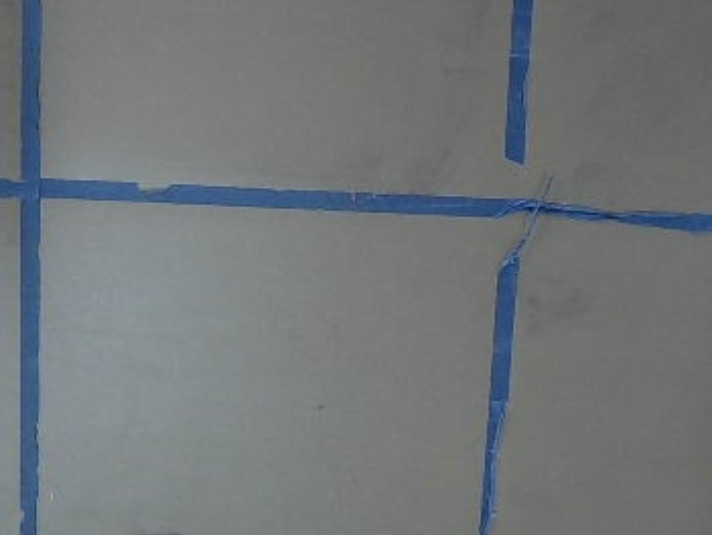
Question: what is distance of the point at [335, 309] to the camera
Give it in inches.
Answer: 19.2 inches

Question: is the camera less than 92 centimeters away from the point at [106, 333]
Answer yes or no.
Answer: Yes

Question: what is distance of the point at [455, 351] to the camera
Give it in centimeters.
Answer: 48.9 centimeters

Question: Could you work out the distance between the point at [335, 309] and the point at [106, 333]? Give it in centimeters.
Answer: 11.9 centimeters

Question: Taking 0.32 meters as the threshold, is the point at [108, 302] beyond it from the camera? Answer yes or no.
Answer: Yes

